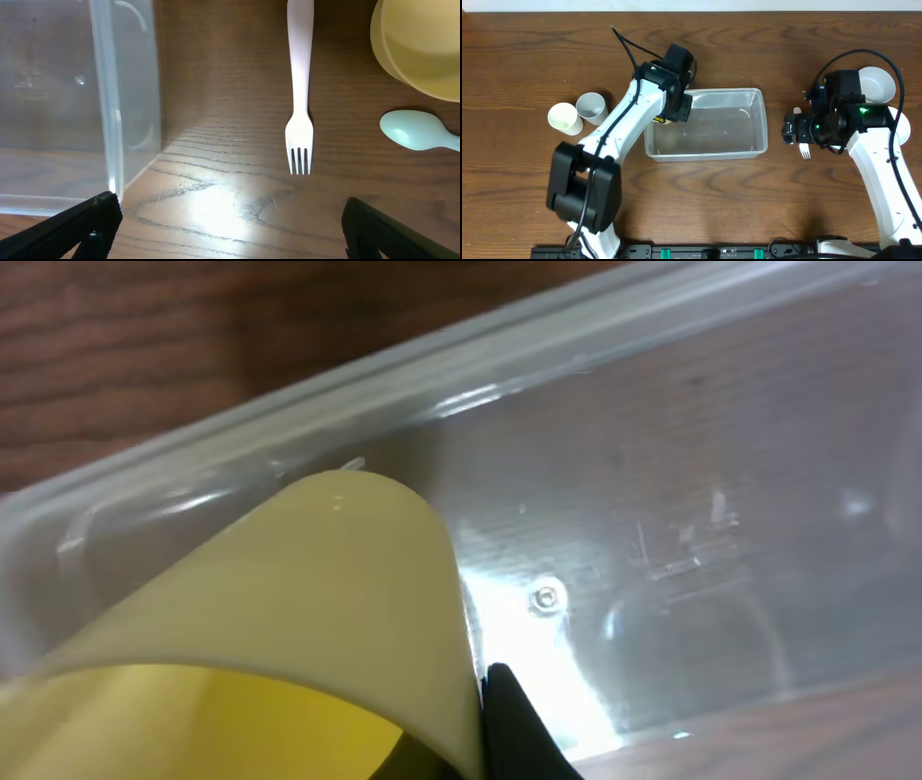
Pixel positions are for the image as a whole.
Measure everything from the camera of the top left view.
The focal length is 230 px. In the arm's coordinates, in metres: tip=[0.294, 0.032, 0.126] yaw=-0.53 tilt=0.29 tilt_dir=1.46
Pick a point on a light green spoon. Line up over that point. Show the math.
Light green spoon: at (416, 133)
Where the gripper would land: (245, 140)
Offset right in the picture ≈ 0.148 m
Offset up in the picture ≈ 0.014 m
Picture right, in the arm's axes = (cos(yaw), sin(yaw)) = (cos(-0.53), sin(-0.53)) = (0.863, -0.506)
Picture up, in the arm's axes = (-sin(yaw), cos(yaw)) = (0.506, 0.863)
Move = offset right × picture right + offset up × picture up = 0.148 × (0.863, -0.506) + 0.014 × (0.506, 0.863) = (0.135, -0.063) m
Goal = tip + move = (0.294, 0.032) + (0.135, -0.063) = (0.429, -0.031) m
Distance to move = √(0.135² + (-0.063)²) = 0.149 m
Already lined up (within 0.02 m)? 0.149 ≥ 0.02, so no
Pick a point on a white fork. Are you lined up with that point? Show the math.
White fork: at (300, 100)
Where the gripper would land: (245, 140)
Offset right in the picture ≈ 0.049 m
Offset up in the picture ≈ 0.040 m
Picture right, in the arm's axes = (cos(yaw), sin(yaw)) = (cos(-0.53), sin(-0.53)) = (0.863, -0.506)
Picture up, in the arm's axes = (-sin(yaw), cos(yaw)) = (0.506, 0.863)
Move = offset right × picture right + offset up × picture up = 0.049 × (0.863, -0.506) + 0.040 × (0.506, 0.863) = (0.063, 0.010) m
Goal = tip + move = (0.294, 0.032) + (0.063, 0.010) = (0.357, 0.042) m
Distance to move = √(0.063² + 0.010²) = 0.064 m
Lined up (within 0.02 m)? 0.064 ≥ 0.02, so no
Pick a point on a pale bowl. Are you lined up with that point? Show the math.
Pale bowl: at (416, 43)
Where the gripper would land: (245, 140)
Offset right in the picture ≈ 0.141 m
Offset up in the picture ≈ 0.088 m
Picture right, in the arm's axes = (cos(yaw), sin(yaw)) = (cos(-0.53), sin(-0.53)) = (0.863, -0.506)
Picture up, in the arm's axes = (-sin(yaw), cos(yaw)) = (0.506, 0.863)
Move = offset right × picture right + offset up × picture up = 0.141 × (0.863, -0.506) + 0.088 × (0.506, 0.863) = (0.166, 0.005) m
Goal = tip + move = (0.294, 0.032) + (0.166, 0.005) = (0.460, 0.037) m
Distance to move = √(0.166² + 0.005²) = 0.166 m
Lined up (within 0.02 m)? 0.166 ≥ 0.02, so no
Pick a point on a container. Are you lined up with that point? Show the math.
Container: at (108, 85)
Where the gripper would land: (245, 140)
Offset right in the picture ≈ -0.142 m
Offset up in the picture ≈ 0.053 m
Picture right, in the arm's axes = (cos(yaw), sin(yaw)) = (cos(-0.53), sin(-0.53)) = (0.863, -0.506)
Picture up, in the arm's axes = (-sin(yaw), cos(yaw)) = (0.506, 0.863)
Move = offset right × picture right + offset up × picture up = -0.142 × (0.863, -0.506) + 0.053 × (0.506, 0.863) = (-0.096, 0.118) m
Goal = tip + move = (0.294, 0.032) + (-0.096, 0.118) = (0.198, 0.150) m
Distance to move = √((-0.096)² + 0.118²) = 0.152 m
Lined up (within 0.02 m)? 0.152 ≥ 0.02, so no
